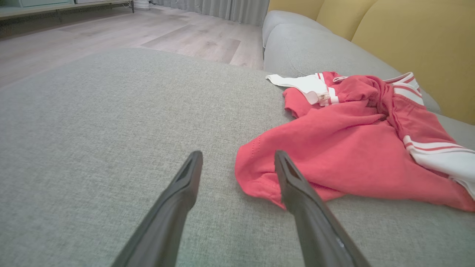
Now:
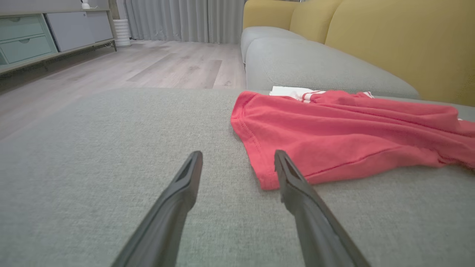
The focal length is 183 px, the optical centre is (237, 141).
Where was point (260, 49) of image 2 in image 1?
[285, 34]
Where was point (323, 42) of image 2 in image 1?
[350, 39]
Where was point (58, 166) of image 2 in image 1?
[73, 115]
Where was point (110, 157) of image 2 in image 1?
[129, 114]
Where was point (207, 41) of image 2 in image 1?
[228, 18]
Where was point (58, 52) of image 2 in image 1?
[74, 4]
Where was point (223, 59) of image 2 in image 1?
[242, 40]
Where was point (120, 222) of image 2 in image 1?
[138, 184]
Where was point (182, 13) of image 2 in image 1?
out of view
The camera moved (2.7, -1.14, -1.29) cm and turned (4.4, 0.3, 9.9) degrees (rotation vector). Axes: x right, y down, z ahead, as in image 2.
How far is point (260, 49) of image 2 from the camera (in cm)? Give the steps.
Same point in image 1: (285, 34)
Lens distortion: small
Corrected for the turn = (285, 34) rotated by (-4.4, -0.3, -9.9) degrees = (265, 46)
Disparity in x = 265 - 260 = 5 px, too small to triangulate
Depth ~ 104.0 cm
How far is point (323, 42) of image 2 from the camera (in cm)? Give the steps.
Same point in image 1: (350, 39)
Lens distortion: small
Corrected for the turn = (350, 39) rotated by (-4.4, -0.3, -9.9) degrees = (327, 40)
Disparity in x = 327 - 323 = 4 px, too small to triangulate
Depth ~ 147.2 cm
